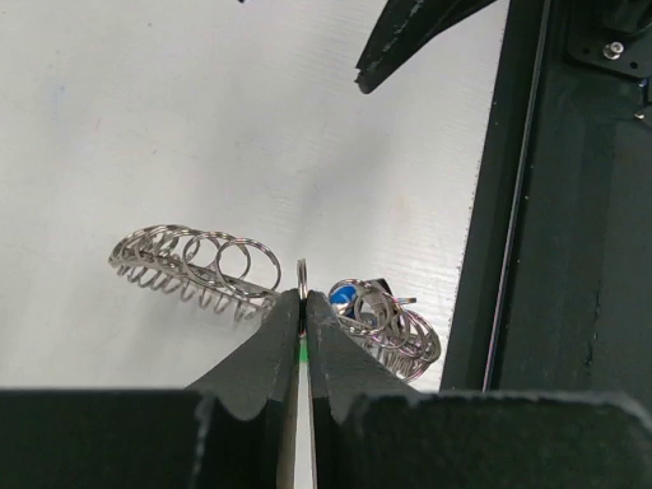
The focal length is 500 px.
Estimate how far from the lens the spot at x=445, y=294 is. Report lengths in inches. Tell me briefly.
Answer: Maybe 13.6 inches.
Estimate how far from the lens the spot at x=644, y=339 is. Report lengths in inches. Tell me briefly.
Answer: Maybe 14.0 inches.
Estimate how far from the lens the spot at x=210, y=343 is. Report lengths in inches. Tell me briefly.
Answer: Maybe 12.4 inches.
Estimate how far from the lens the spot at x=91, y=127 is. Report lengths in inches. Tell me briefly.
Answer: Maybe 13.1 inches.
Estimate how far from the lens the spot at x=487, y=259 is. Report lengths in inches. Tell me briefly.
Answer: Maybe 14.1 inches.
